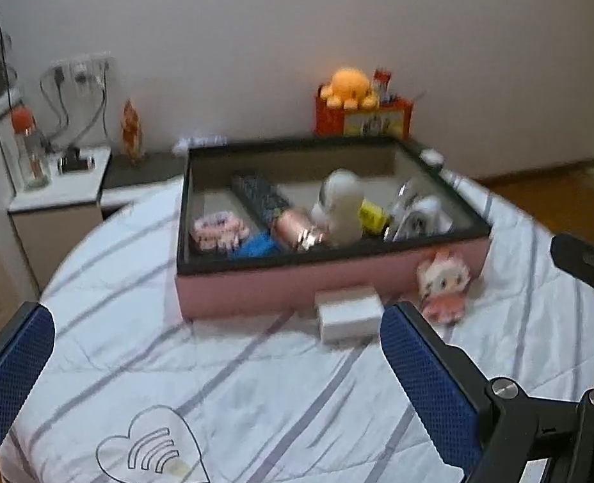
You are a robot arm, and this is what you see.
How far does the camera sit from the tray at 326,282? No need to be exact. Answer: ~311 millimeters
How far does the camera sit from the white box at 349,314? No need to be exact. Answer: ~293 millimeters
How far does the camera sit from the outlined heart at 153,449? No need to be exact. Answer: ~206 millimeters
How far does the camera sit from the spot at 356,339? No need to be exact. Answer: ~297 millimeters
